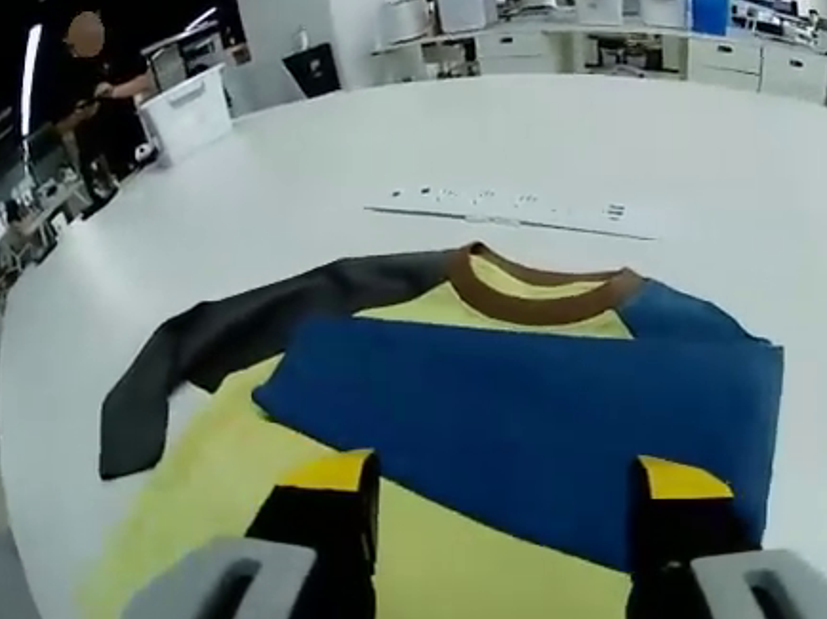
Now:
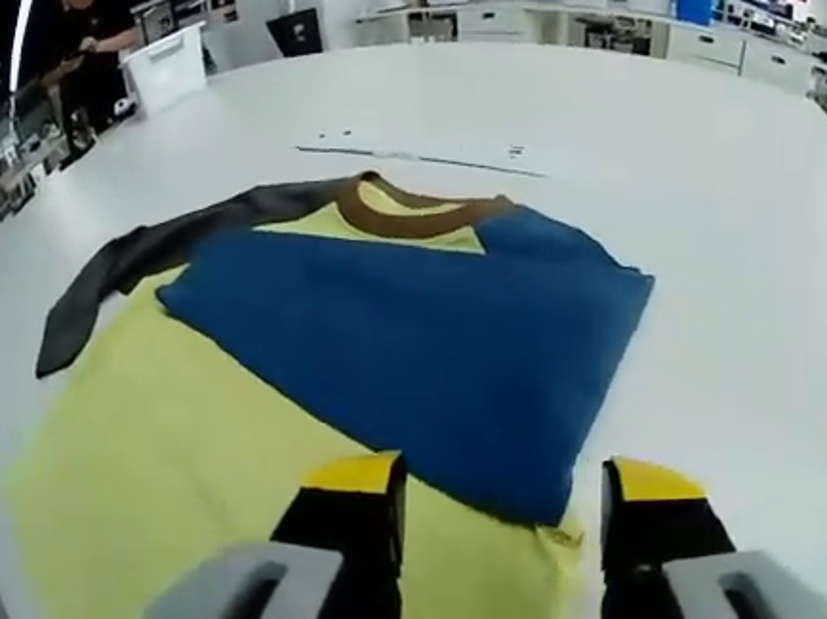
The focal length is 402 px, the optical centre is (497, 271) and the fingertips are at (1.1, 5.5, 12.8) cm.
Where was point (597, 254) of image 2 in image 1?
[733, 328]
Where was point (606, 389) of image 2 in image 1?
[770, 473]
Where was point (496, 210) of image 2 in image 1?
[632, 288]
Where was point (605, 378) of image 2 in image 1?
[768, 462]
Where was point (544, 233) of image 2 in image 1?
[679, 309]
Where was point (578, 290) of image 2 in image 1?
[730, 371]
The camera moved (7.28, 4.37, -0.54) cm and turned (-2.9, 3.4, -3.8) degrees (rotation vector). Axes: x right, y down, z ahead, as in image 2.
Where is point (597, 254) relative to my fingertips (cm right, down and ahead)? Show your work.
Same point in image 1: (733, 328)
Lens distortion: too large to triangulate
Depth ≈ 23.4 cm
Right of the camera = (x − centre x) × depth / focal length = (597 − 497) × 23.4 / 402 = 5.8 cm
Down from the camera = (y − centre y) × depth / focal length = (254 − 271) × 23.4 / 402 = -1.0 cm
Offset = (right, down, depth) − fingertips = (5.8, -1.0, 23.4) − (1.1, 5.5, 12.8) = (4.7, -6.5, 10.6) cm
Is that point where the fingertips would close? no
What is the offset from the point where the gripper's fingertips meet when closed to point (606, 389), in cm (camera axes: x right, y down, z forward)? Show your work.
Same point in image 1: (770, 473)
Lens distortion: too large to triangulate
Depth ≈ 16.7 cm
Right of the camera ≈ 4.8 cm
Down from the camera ≈ 5.2 cm
Offset = (right, down, depth) − fingertips = (4.8, 5.2, 16.7) − (1.1, 5.5, 12.8) = (3.7, -0.3, 3.9) cm
Is that point where the fingertips would close? no
